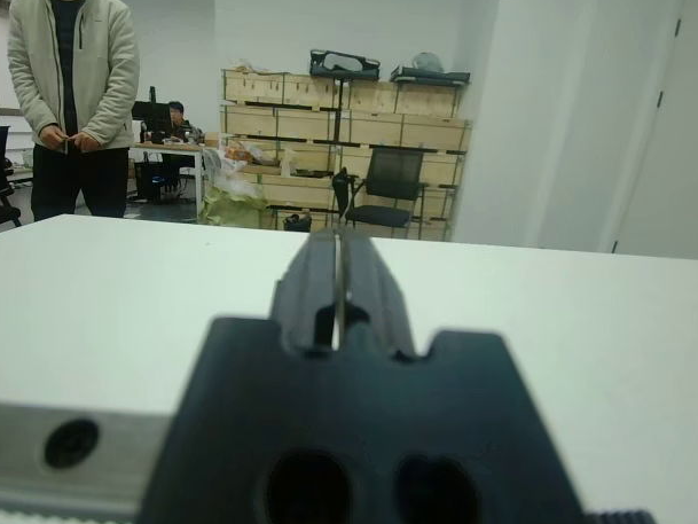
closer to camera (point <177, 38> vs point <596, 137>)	Point <596, 137>
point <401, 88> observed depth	8.8 ft
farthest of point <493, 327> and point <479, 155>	Point <479, 155>
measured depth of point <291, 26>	9.0 ft
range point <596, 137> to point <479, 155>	2.4 ft
